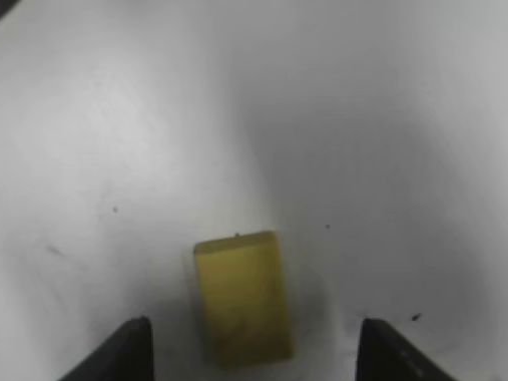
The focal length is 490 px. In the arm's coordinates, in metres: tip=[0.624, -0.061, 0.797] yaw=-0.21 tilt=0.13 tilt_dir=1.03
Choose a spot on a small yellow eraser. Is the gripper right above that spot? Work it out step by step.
Small yellow eraser: at (241, 297)
Going straight down, the gripper lands at: (249, 324)
Error right in the image ~ -0.002 m
Error up in the image ~ 0.008 m
Image right, in the arm's axes = (cos(yaw), sin(yaw)) = (cos(-0.21), sin(-0.21)) = (0.978, -0.208)
Image up, in the arm's axes = (-sin(yaw), cos(yaw)) = (0.208, 0.978)
Move = error right * image right + error up * image up = -0.002 * (0.978, -0.208) + 0.008 * (0.208, 0.978) = (0.000, 0.008) m
New position = tip + move = (0.624, -0.061) + (0.000, 0.008) = (0.624, -0.053) m
Length of the move = sqrt(0.000**2 + 0.008**2) = 0.008 m
Lined up (within 0.02 m)? 0.008 < 0.02, so yes
